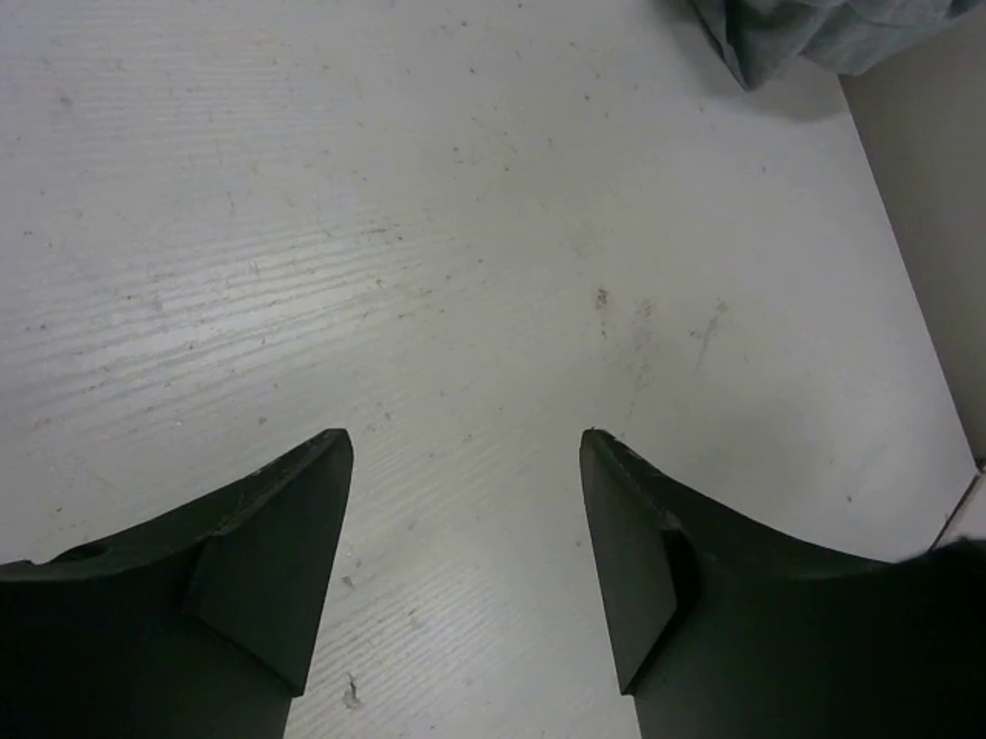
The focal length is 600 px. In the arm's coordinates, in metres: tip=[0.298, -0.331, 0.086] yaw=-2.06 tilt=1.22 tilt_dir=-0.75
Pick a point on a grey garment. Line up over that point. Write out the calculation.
Grey garment: at (761, 34)
Spot straight below the gripper: (349, 470)
Gap right in the picture: about 0.246 m
Gap up in the picture: about 0.285 m
Picture right, in the arm's axes = (cos(yaw), sin(yaw)) = (cos(-2.06), sin(-2.06)) = (-0.470, -0.883)
Picture up, in the arm's axes = (-sin(yaw), cos(yaw)) = (0.883, -0.470)
Move = gap right * picture right + gap up * picture up = 0.246 * (-0.470, -0.883) + 0.285 * (0.883, -0.470) = (0.136, -0.351) m
New position = tip + move = (0.298, -0.331) + (0.136, -0.351) = (0.434, -0.682) m
Distance to move = sqrt(0.136^2 + (-0.351)^2) = 0.376 m
Already lined up (within 0.02 m)? 0.376 >= 0.02, so no
